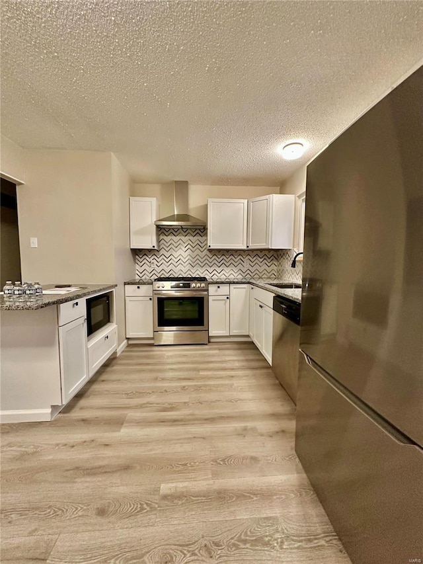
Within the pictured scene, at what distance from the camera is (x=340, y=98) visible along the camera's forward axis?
171cm

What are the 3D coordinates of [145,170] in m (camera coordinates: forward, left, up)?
(3.15, 0.94, 1.59)

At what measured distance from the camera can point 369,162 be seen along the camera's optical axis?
754 mm

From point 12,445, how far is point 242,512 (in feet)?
4.84

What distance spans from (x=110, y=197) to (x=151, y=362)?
205cm

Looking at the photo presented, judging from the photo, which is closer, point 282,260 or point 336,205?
point 336,205

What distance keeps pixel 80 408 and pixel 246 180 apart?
358cm

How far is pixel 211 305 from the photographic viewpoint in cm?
329

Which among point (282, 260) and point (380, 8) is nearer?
point (380, 8)

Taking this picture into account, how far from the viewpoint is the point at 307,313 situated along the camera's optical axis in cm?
117

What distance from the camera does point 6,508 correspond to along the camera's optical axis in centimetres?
106

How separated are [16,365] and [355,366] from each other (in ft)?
6.98

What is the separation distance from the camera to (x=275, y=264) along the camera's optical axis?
3.90 meters

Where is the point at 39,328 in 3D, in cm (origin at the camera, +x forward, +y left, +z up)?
(159, 123, -33)

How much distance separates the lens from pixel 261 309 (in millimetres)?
2768

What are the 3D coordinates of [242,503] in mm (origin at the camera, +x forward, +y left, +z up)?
(1084, -154, -1084)

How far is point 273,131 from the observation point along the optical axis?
7.00 feet

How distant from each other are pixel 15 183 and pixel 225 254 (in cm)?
290

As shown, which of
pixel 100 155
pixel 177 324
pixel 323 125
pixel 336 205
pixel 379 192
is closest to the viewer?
pixel 379 192

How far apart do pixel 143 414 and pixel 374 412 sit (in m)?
1.57

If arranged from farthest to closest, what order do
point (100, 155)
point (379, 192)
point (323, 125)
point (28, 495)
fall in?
point (100, 155)
point (323, 125)
point (28, 495)
point (379, 192)

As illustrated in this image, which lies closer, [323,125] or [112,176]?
[323,125]

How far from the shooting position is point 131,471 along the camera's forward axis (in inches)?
49.4
